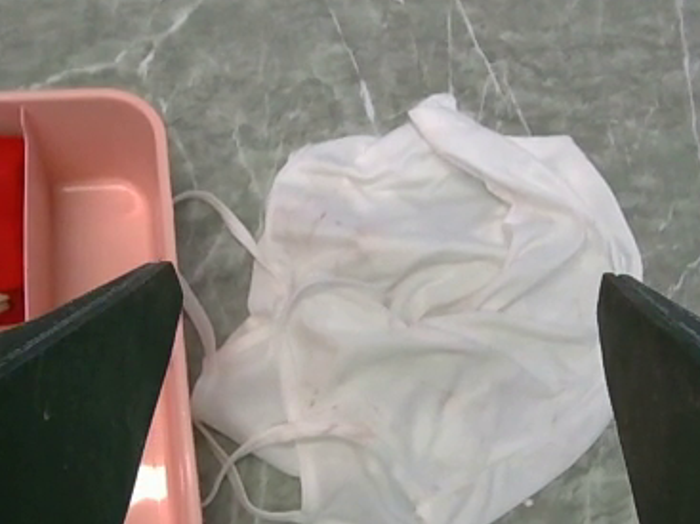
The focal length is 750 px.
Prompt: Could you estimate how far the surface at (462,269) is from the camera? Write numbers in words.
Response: forty-four centimetres

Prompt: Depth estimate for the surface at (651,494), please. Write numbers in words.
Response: eleven centimetres

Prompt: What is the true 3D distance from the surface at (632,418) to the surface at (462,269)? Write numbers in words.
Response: thirty-two centimetres

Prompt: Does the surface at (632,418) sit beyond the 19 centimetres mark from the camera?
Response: no

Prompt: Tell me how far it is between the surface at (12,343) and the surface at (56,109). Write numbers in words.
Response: twenty-nine centimetres

